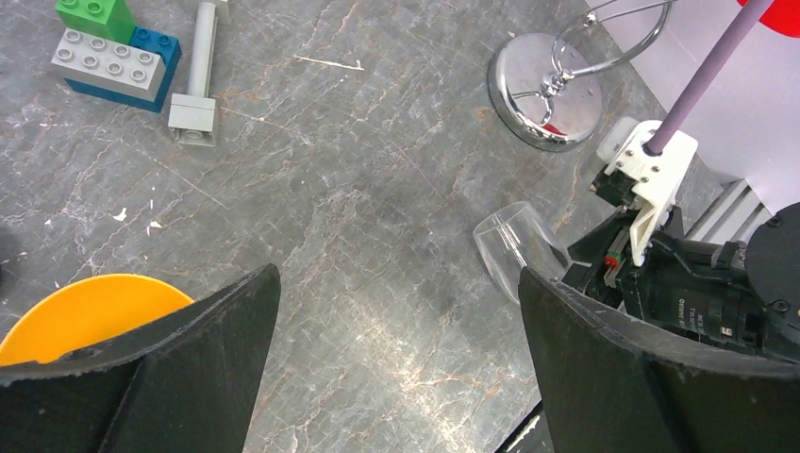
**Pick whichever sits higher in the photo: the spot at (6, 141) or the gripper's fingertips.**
The spot at (6, 141) is higher in the photo.

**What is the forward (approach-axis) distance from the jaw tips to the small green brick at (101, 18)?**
8.8 in or so.

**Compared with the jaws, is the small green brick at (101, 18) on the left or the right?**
Should be left.

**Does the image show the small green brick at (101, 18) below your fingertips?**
No.

